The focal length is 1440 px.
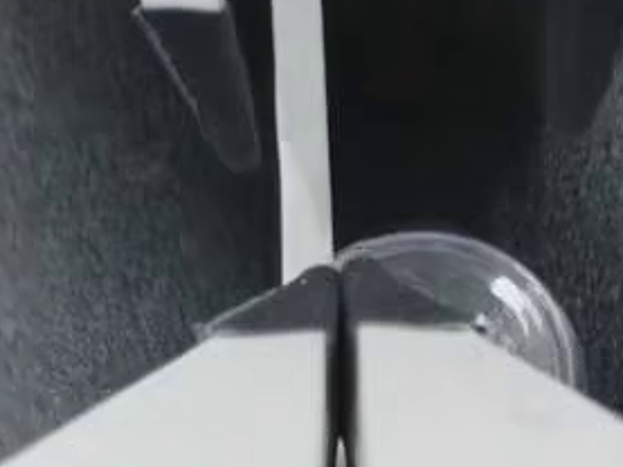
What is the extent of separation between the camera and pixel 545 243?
0.773ft

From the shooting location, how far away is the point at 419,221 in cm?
23.7

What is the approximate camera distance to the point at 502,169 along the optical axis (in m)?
0.240

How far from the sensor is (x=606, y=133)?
241 millimetres

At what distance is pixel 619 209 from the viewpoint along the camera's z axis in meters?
0.237

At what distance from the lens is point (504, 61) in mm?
246

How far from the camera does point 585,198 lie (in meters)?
0.238

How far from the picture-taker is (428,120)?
0.243 m
